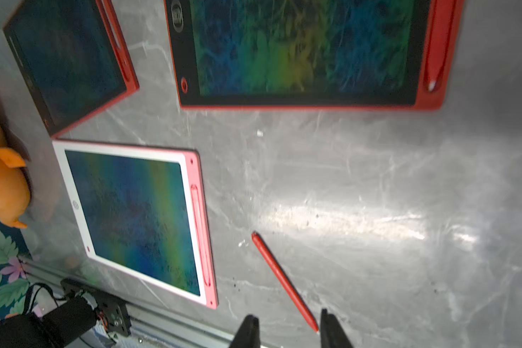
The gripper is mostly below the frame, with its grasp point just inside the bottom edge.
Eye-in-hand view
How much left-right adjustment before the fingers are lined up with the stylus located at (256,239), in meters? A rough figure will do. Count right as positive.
-0.02

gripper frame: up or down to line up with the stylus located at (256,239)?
down

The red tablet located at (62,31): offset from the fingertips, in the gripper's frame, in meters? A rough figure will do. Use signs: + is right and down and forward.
[-0.26, -0.12, 0.27]

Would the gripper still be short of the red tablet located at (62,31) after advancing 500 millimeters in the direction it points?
Nope.

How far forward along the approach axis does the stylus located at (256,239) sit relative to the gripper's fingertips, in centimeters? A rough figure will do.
14

